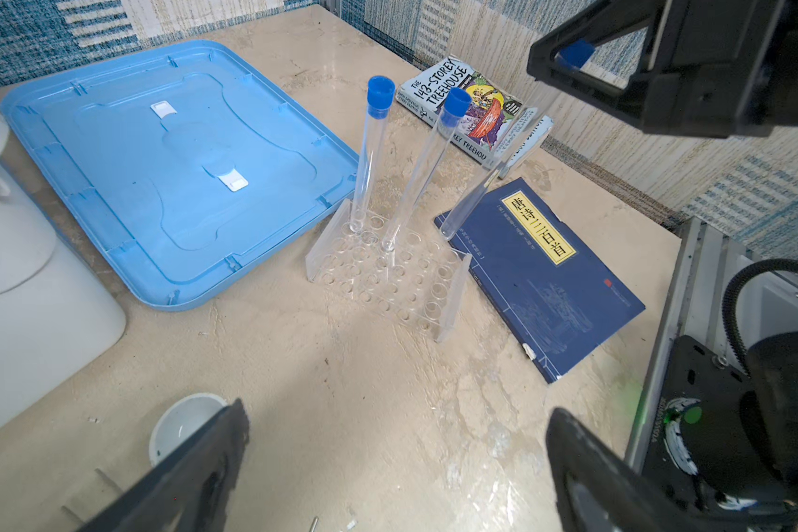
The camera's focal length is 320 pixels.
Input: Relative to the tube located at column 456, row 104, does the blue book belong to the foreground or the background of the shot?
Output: the background
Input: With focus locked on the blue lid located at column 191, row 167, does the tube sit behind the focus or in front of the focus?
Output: in front of the focus
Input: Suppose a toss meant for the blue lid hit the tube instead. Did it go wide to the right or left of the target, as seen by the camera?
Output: right
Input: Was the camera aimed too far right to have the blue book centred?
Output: no
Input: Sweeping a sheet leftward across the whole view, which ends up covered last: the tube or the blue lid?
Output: the blue lid
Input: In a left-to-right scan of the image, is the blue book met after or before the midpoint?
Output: after
